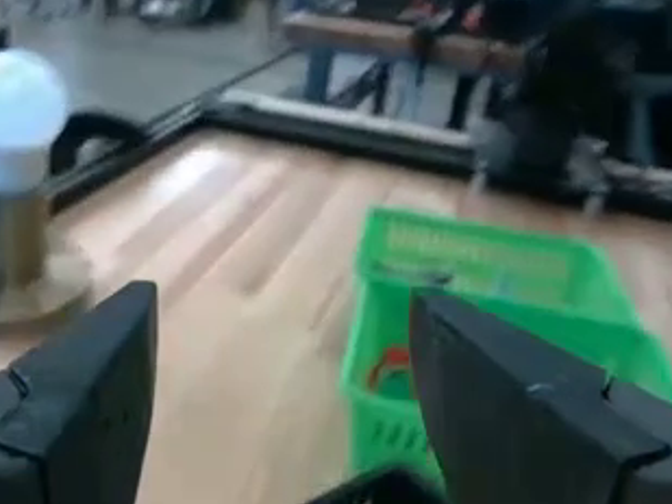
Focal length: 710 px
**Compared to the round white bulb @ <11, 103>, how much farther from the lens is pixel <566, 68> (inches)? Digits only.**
13.2

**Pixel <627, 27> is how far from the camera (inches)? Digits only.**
21.5

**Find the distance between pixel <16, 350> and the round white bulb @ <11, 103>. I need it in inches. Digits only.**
5.6

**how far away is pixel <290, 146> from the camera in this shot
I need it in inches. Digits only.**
31.6

